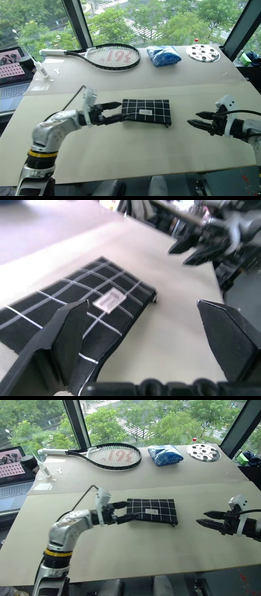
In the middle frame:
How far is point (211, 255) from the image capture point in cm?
26.6

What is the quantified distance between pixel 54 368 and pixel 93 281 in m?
0.20

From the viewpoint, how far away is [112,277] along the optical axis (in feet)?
0.91

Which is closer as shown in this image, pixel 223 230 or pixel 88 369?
pixel 88 369

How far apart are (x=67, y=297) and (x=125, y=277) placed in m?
0.12

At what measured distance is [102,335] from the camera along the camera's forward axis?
184 mm

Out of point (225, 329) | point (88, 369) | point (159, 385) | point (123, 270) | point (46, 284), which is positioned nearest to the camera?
point (159, 385)

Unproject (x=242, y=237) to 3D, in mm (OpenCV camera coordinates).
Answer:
(189, -103, 267)

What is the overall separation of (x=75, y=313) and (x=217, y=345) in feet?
0.24

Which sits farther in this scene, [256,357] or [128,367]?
[128,367]

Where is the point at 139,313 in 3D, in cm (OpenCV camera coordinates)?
(1.3, 2.2, 23.7)

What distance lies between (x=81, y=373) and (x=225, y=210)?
325 millimetres

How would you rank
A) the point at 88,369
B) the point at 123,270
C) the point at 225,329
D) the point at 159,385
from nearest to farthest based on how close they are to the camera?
the point at 159,385 → the point at 225,329 → the point at 88,369 → the point at 123,270

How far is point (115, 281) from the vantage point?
272mm

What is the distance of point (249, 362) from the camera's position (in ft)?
0.20

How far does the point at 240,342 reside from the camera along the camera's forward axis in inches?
2.55

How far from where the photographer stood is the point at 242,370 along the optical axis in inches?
2.50

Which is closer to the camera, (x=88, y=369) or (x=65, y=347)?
(x=65, y=347)

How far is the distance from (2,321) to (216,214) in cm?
35.1

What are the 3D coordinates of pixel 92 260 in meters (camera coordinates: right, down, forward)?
(-0.076, -0.076, 0.316)

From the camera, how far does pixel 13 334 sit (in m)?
0.15

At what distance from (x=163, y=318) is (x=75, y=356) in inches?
8.57

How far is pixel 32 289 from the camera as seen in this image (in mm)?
207
